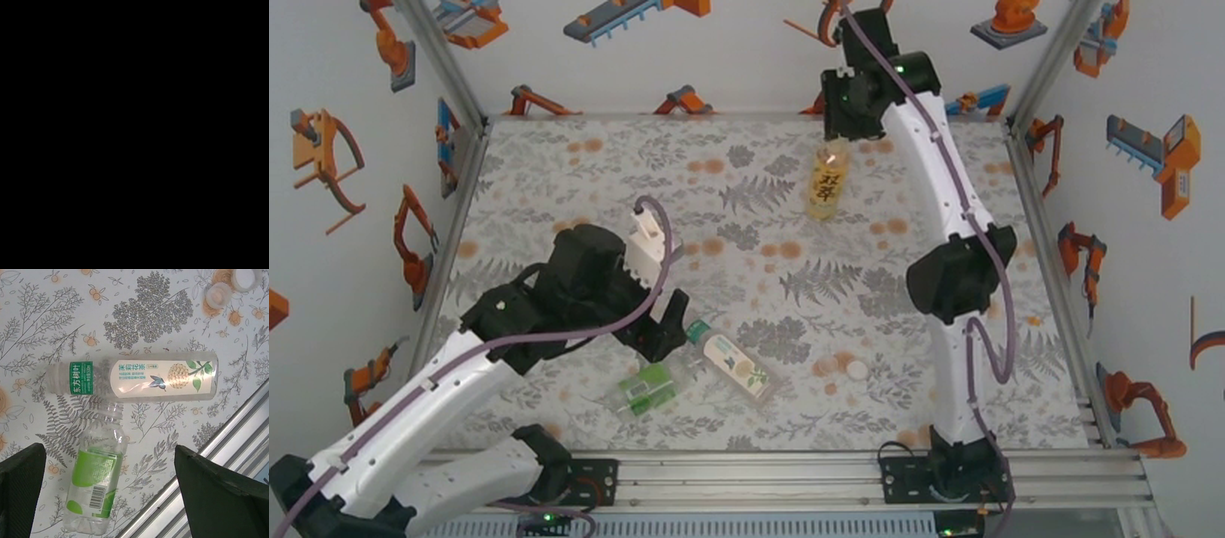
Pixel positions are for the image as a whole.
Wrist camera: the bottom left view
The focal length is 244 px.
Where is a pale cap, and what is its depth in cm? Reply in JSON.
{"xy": [219, 295], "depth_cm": 33.0}
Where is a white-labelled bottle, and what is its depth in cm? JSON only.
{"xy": [140, 377], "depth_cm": 27.6}
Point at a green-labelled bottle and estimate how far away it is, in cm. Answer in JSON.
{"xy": [97, 483], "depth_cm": 27.9}
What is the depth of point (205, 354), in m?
0.289
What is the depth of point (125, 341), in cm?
33.2
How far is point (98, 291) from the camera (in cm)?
32.4
